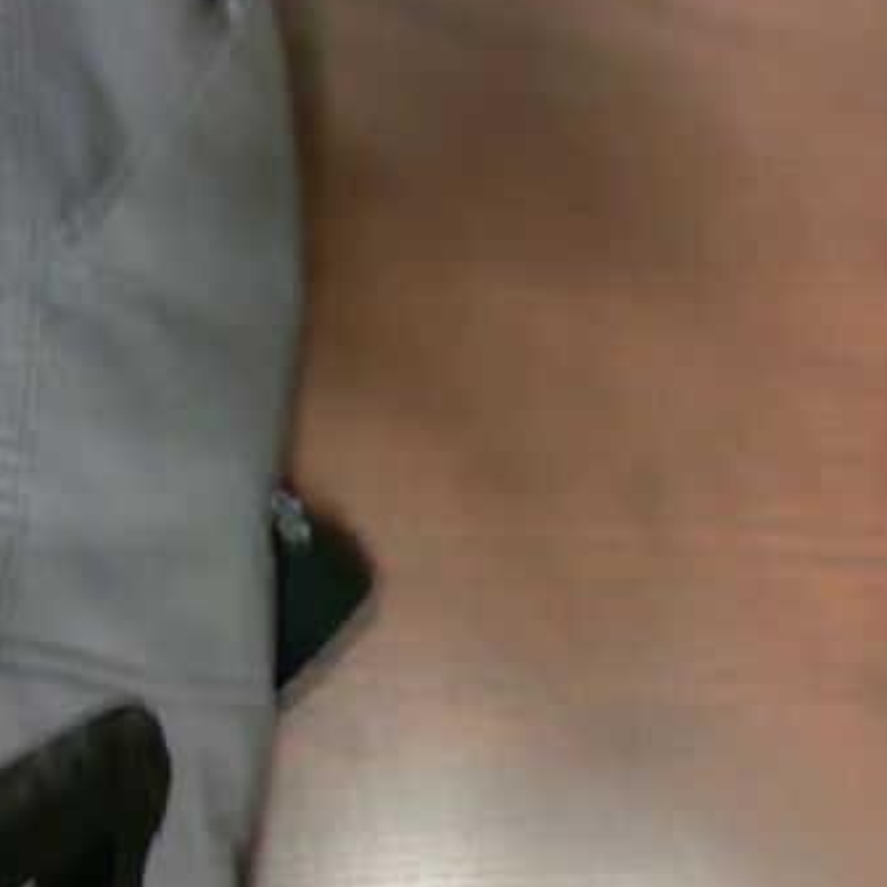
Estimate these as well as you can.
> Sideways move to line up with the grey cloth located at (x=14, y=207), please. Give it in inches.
left 5.4 inches
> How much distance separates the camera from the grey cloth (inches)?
around 8.3 inches
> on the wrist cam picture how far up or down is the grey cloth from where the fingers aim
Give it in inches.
up 1.3 inches
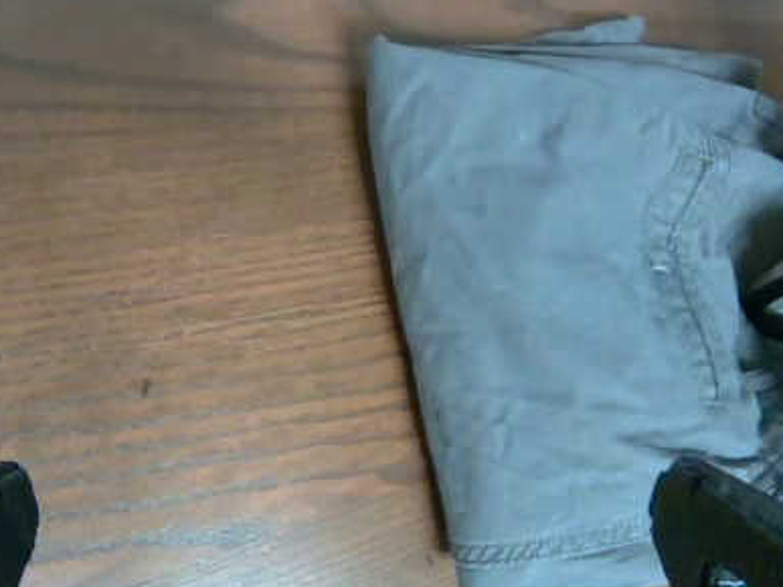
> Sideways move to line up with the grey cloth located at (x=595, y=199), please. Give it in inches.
right 5.5 inches
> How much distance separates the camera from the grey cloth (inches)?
around 14.7 inches
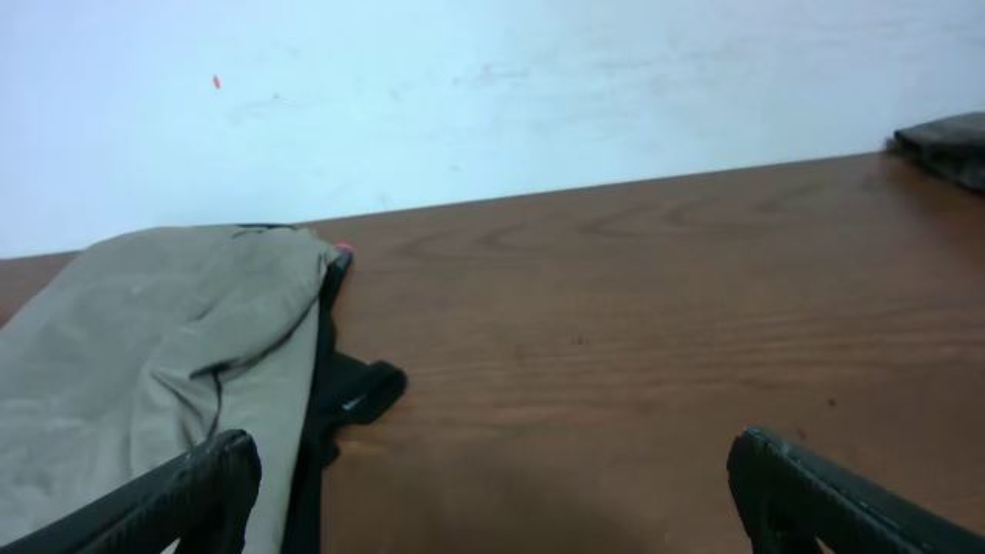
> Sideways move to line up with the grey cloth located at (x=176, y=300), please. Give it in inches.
left 9.7 inches
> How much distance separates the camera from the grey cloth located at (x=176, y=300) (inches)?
around 15.0 inches
